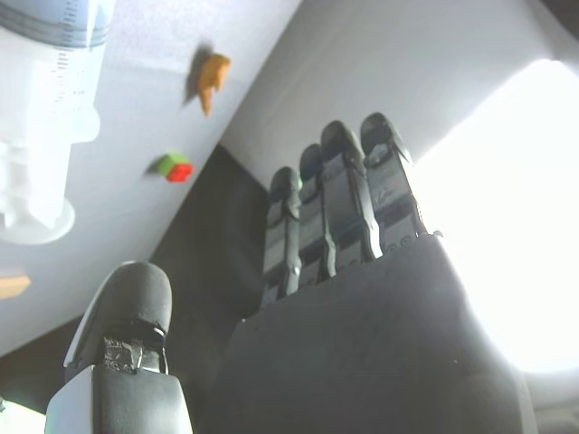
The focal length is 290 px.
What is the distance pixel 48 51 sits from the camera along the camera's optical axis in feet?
0.523

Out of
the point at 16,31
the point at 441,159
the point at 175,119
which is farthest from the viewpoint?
the point at 441,159

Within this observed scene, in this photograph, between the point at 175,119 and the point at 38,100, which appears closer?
the point at 38,100

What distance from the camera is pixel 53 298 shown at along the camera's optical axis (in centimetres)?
49.1

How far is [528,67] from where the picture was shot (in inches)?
17.12

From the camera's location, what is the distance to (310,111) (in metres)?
0.565

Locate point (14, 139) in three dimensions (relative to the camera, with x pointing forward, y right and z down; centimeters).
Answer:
(18.6, -19.0, -5.6)

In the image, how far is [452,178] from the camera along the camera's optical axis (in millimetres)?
543

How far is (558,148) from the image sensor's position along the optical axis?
18.45 inches

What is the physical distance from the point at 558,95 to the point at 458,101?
141mm

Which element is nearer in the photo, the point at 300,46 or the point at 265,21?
the point at 265,21

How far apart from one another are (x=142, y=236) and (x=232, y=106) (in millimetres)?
315

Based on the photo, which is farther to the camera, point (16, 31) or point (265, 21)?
point (265, 21)

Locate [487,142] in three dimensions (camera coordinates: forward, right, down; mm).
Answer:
(498, 308, -141)

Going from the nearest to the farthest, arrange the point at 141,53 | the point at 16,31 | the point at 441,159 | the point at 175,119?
the point at 16,31 → the point at 141,53 → the point at 175,119 → the point at 441,159

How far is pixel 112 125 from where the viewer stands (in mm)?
312

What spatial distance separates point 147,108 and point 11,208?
0.163 metres

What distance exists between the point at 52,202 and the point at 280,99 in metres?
0.425

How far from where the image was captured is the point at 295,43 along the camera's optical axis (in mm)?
522

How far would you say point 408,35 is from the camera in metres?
0.467

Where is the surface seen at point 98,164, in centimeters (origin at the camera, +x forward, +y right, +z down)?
(34.0, -24.2, -7.1)

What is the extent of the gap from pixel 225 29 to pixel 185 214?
46.8 centimetres
